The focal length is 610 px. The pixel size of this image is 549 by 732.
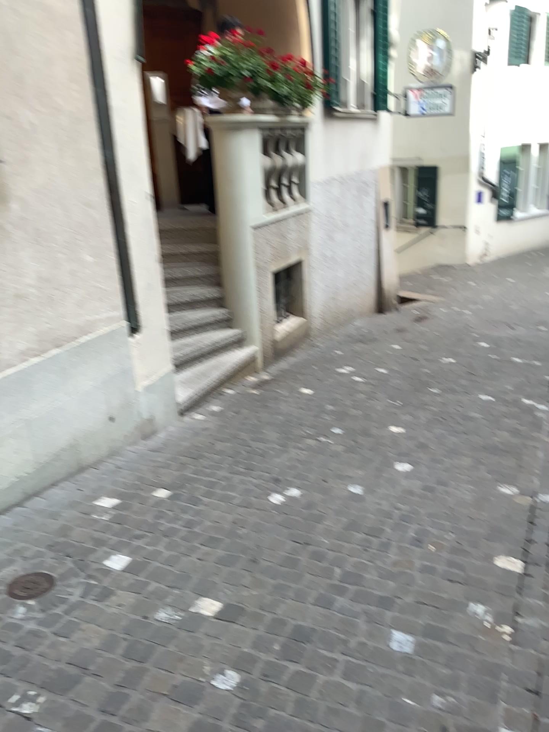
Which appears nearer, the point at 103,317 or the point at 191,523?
the point at 191,523

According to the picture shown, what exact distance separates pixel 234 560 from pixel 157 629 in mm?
530

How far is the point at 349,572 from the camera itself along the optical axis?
2621mm

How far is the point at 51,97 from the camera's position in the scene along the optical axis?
320 cm

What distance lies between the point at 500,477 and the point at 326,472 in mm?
1029

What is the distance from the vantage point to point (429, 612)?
238cm

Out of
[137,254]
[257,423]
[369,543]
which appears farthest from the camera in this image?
[257,423]

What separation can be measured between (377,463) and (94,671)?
85.1 inches

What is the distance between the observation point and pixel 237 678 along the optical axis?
2008 millimetres

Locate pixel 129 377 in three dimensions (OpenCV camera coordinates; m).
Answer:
(-0.98, 0.13, 4.11)

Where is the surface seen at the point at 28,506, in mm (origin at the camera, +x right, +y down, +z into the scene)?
(-1247, 755, 3096)

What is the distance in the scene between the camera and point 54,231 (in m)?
3.30

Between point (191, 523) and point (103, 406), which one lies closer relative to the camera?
point (191, 523)

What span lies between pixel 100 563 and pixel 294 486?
118cm

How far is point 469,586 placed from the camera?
8.34 feet

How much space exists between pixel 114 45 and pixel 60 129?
2.40 feet

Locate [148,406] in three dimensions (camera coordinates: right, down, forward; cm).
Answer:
(-91, 35, 441)

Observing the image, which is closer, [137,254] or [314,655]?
[314,655]

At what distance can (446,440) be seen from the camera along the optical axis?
4.13 m

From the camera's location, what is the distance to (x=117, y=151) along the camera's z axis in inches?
148

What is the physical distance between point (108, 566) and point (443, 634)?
1380 mm

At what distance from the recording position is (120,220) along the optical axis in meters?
3.88

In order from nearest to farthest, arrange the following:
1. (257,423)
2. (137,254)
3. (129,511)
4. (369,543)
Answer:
(369,543) → (129,511) → (137,254) → (257,423)
